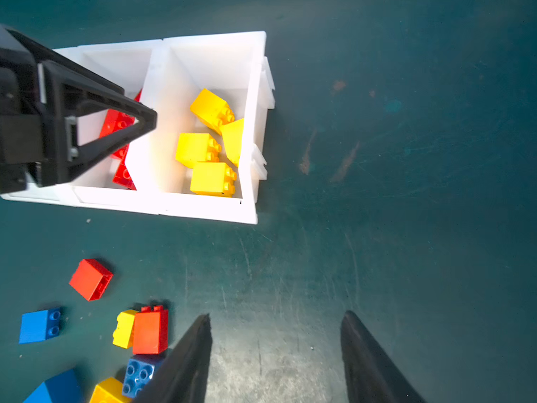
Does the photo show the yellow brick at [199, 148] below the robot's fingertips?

No.

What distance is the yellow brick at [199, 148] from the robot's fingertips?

Right now, the yellow brick at [199, 148] is 22.9 centimeters from the gripper tips.

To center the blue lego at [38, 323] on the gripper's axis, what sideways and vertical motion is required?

In the tool frame, pointing the fingers straight at the blue lego at [38, 323] calls for a shift of 27.9 centimeters to the left and 17.5 centimeters down.

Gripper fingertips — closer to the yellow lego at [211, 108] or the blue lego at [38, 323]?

Relative to the fingertips, the closer of the yellow lego at [211, 108] and the blue lego at [38, 323] is the yellow lego.

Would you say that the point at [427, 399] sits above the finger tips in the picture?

No.

